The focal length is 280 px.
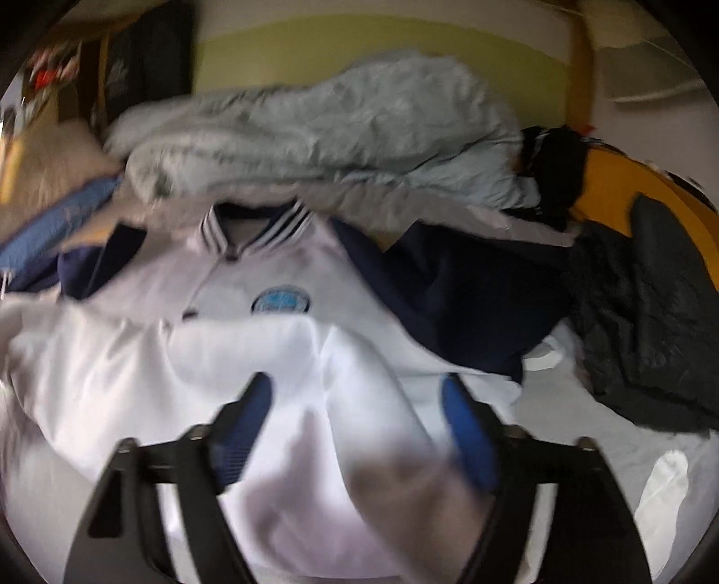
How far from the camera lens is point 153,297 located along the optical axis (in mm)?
268

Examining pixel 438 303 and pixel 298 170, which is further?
pixel 298 170

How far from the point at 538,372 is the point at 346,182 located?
0.517 meters

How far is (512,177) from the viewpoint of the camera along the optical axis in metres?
0.470

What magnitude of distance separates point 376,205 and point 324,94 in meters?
0.334

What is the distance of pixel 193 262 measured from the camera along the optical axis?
1.079 ft

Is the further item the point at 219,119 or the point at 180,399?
the point at 219,119

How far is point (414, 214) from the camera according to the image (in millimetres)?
446

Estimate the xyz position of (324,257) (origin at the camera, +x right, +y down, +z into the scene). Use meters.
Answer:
(-0.040, -0.056, 0.328)

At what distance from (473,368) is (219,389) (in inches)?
7.24

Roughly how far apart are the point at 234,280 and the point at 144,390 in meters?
0.167

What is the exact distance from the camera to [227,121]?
0.521 m

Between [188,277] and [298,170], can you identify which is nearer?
[188,277]

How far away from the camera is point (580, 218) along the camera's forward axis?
513 mm

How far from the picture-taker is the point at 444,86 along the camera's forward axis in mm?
416

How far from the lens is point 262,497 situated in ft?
0.397

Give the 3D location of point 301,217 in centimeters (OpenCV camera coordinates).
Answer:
(-7.9, -12.3, 37.3)
